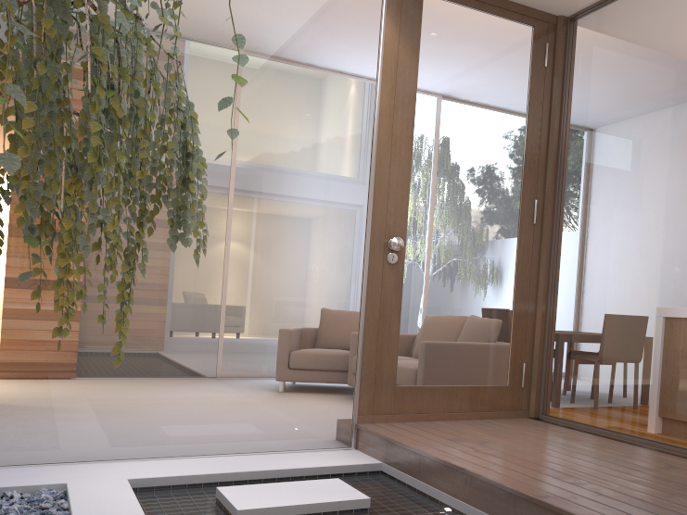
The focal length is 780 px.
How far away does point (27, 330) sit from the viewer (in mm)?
3831

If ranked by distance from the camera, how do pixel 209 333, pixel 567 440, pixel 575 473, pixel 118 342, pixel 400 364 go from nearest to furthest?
1. pixel 118 342
2. pixel 575 473
3. pixel 567 440
4. pixel 209 333
5. pixel 400 364

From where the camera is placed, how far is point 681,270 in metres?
3.51

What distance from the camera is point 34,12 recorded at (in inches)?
63.0

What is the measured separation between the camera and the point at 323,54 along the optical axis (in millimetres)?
4278

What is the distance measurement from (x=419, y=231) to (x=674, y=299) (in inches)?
58.8

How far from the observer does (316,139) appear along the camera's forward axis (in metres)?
4.25

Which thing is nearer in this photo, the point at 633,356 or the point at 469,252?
the point at 633,356

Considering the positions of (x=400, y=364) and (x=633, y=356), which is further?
(x=400, y=364)

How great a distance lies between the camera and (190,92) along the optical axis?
4.07m

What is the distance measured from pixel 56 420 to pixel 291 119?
5.70 feet

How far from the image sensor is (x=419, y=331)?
173 inches

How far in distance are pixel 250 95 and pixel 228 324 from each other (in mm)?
1117

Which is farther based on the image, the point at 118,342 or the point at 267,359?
the point at 267,359

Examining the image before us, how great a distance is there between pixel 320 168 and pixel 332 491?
1.72 metres

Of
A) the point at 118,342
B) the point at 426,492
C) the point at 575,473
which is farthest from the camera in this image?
the point at 426,492

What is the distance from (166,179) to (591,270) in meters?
2.87

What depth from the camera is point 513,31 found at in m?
4.64

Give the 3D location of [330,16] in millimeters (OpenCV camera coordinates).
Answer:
(-67, -1230, 4296)

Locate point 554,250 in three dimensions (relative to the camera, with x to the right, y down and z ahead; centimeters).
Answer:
(124, -5, 461)

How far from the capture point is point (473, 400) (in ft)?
14.7

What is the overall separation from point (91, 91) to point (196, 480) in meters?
2.42

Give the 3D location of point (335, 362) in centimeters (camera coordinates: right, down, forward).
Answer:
(-3, 55, 423)
